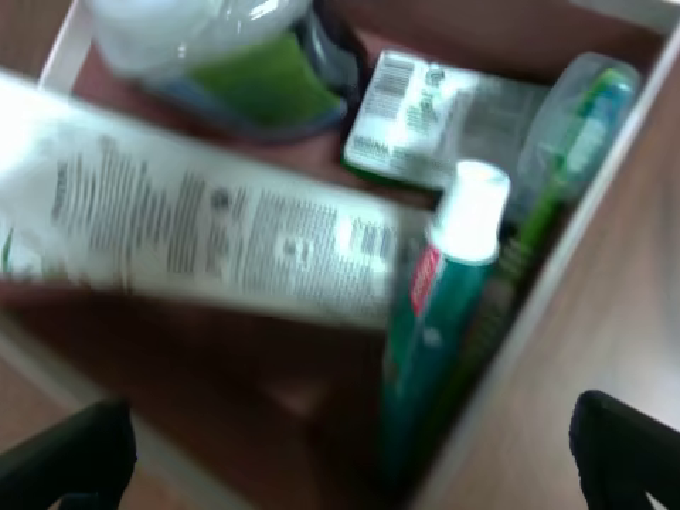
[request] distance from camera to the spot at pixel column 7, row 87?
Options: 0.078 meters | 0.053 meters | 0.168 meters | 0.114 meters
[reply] 0.168 meters
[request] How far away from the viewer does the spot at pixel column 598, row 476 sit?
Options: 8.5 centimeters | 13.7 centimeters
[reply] 8.5 centimeters
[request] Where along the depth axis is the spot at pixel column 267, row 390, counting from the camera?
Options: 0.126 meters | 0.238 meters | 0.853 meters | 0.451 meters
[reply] 0.238 meters
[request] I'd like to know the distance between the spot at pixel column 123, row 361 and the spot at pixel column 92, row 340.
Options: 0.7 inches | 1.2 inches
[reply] 0.7 inches
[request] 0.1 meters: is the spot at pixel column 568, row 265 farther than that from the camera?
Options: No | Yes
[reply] Yes
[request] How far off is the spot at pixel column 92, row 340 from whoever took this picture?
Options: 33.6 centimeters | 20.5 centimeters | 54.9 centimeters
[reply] 20.5 centimeters
